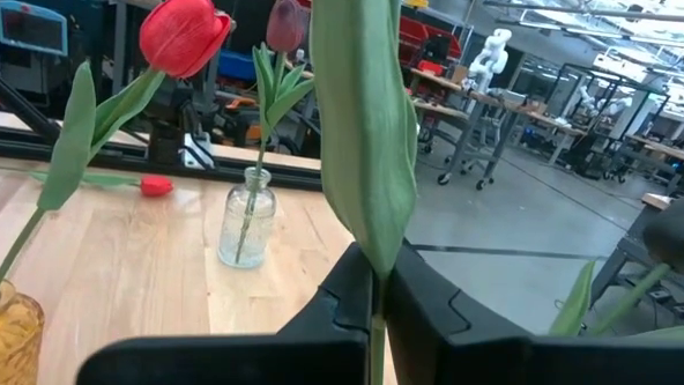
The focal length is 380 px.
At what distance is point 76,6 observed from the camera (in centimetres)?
208.8

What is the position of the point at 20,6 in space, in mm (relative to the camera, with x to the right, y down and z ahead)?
(-1704, -986, 1966)

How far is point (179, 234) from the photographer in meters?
0.52

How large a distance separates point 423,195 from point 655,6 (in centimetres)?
414.4

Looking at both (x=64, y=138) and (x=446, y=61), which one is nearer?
(x=64, y=138)

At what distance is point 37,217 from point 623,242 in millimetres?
2889

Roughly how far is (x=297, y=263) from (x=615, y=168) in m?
6.08

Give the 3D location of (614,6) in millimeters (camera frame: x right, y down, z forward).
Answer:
(3540, -2422, 4803)

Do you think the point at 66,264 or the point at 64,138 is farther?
the point at 66,264

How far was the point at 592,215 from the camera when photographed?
446.5cm

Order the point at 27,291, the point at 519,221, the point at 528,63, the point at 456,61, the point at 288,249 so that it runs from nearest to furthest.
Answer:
the point at 27,291, the point at 288,249, the point at 519,221, the point at 456,61, the point at 528,63

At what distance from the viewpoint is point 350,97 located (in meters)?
0.08

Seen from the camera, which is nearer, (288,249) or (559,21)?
(288,249)

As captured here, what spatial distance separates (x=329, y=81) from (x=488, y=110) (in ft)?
13.85

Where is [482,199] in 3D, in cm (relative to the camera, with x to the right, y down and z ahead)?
(144.6, 7.0, 383.5)

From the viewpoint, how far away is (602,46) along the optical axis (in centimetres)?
495.0

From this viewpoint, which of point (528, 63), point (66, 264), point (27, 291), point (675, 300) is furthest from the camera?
point (528, 63)

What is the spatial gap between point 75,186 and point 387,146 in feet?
0.69

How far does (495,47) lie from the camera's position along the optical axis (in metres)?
3.29

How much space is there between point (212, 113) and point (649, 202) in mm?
2544

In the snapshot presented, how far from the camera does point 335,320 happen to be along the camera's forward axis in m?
0.06

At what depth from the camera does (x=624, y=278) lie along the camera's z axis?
7.978ft

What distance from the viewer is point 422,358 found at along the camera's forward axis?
0.07m
